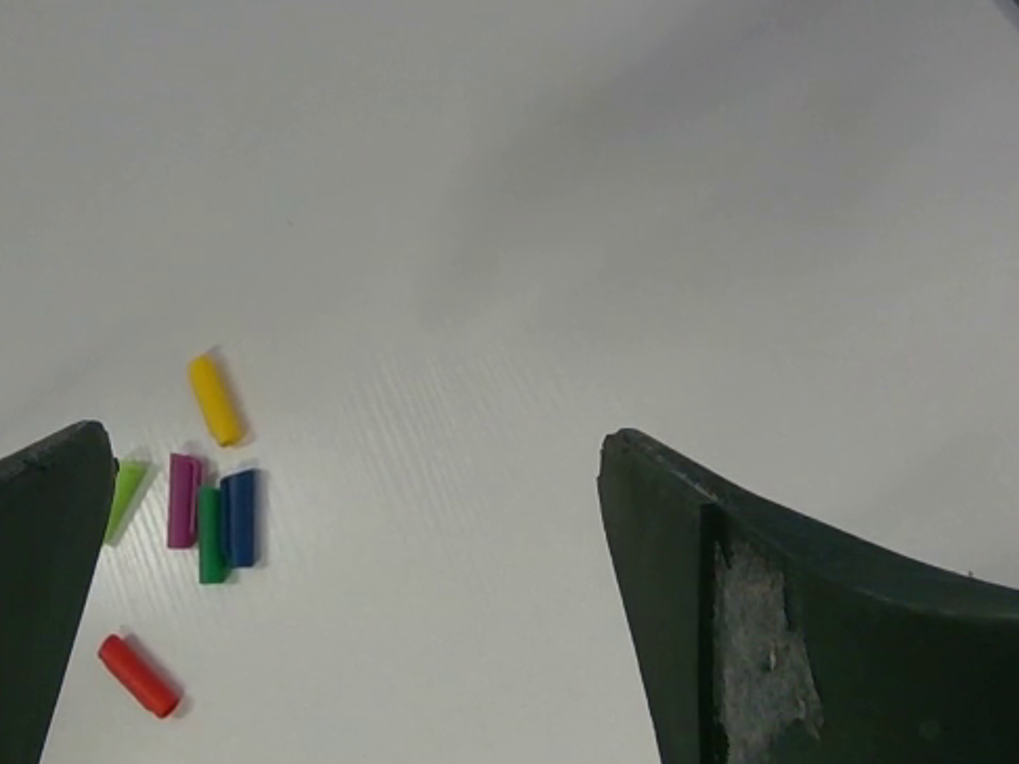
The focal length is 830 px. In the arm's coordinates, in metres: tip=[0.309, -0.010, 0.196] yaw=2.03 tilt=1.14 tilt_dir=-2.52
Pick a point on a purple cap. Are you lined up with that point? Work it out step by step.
Purple cap: at (187, 469)
Going straight down, the gripper lands at: (541, 491)
Gap right in the image: about -0.152 m
Gap up in the image: about 0.011 m
Image right, in the arm's axes = (cos(yaw), sin(yaw)) = (cos(2.03), sin(2.03)) = (-0.443, 0.896)
Image up, in the arm's axes = (-sin(yaw), cos(yaw)) = (-0.896, -0.443)
Move = gap right * image right + gap up * image up = -0.152 * (-0.443, 0.896) + 0.011 * (-0.896, -0.443) = (0.057, -0.141) m
Target = tip + move = (0.309, -0.010) + (0.057, -0.141) = (0.366, -0.151) m
Distance to move = sqrt(0.057^2 + (-0.141)^2) = 0.152 m
Lined up (within 0.02 m)? 0.152 >= 0.02, so no
